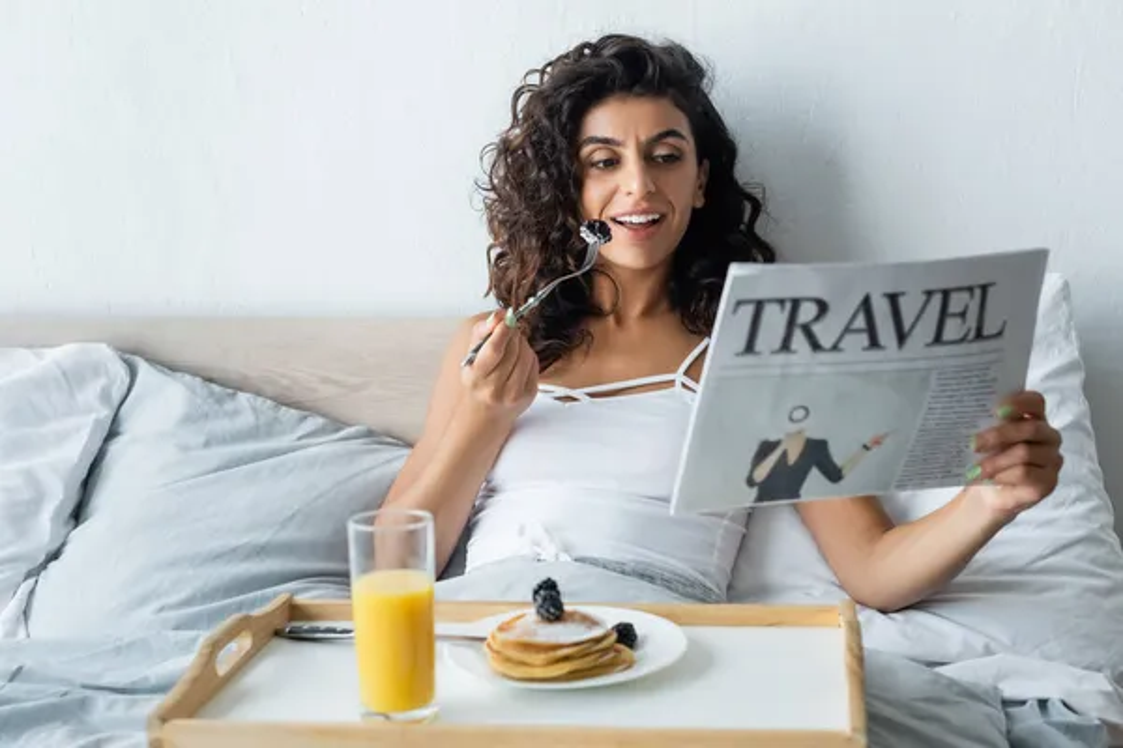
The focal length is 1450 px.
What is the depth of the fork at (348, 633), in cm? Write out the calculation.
Edges: (276, 633), (486, 633)
Real size ≈ 17.1 cm
Size in pixels = 486 - 276 = 210 px
Distance from the camera = focal length × real size / size in pixels = 1450 × 17.1 / 210 = 118.1 cm
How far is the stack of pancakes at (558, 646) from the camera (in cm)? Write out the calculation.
Edges: (485, 650), (633, 650)
Real size ≈ 10.8 cm
Size in pixels = 633 - 485 = 148 px
Distance from the camera = focal length × real size / size in pixels = 1450 × 10.8 / 148 = 105.8 cm
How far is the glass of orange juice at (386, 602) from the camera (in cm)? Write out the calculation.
Edges: (391, 509), (390, 718)
Real size ≈ 14.5 cm
Size in pixels = √((391 - 390)² + (718 - 509)²) = 209 px
Distance from the camera = focal length × real size / size in pixels = 1450 × 14.5 / 209 = 100.6 cm
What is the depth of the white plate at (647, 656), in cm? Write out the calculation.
Edges: (457, 666), (686, 633)
Real size ≈ 17.8 cm
Size in pixels = √((686 - 457)² + (666 - 633)²) = 231 px
Distance from the camera = focal length × real size / size in pixels = 1450 × 17.8 / 231 = 111.7 cm
